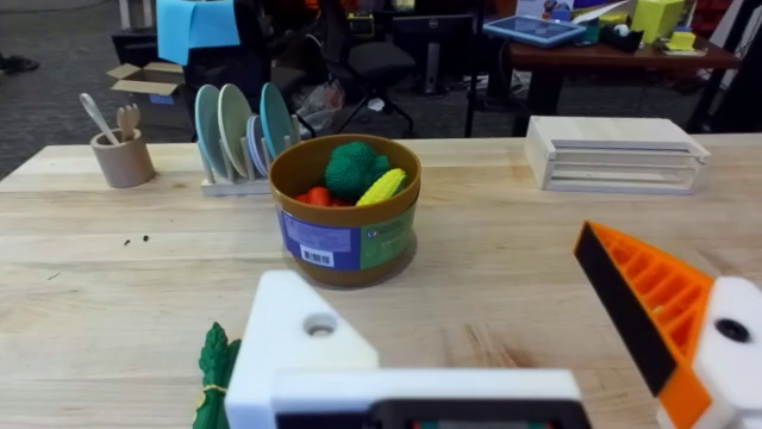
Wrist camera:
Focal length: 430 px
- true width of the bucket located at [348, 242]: 0.118 meters
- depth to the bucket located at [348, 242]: 0.365 meters
